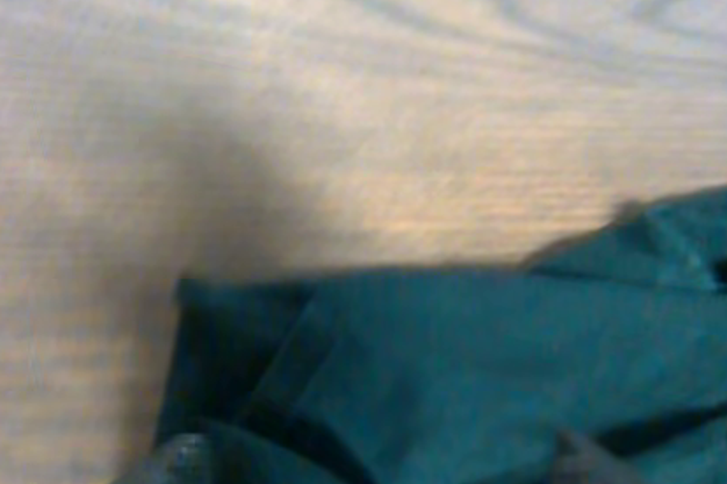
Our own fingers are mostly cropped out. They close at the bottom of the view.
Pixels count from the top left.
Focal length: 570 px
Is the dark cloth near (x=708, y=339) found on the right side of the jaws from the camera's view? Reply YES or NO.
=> YES
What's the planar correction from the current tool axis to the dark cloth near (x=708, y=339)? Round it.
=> 7 in to the right / 3 in down
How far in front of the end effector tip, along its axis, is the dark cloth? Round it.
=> about 6 in
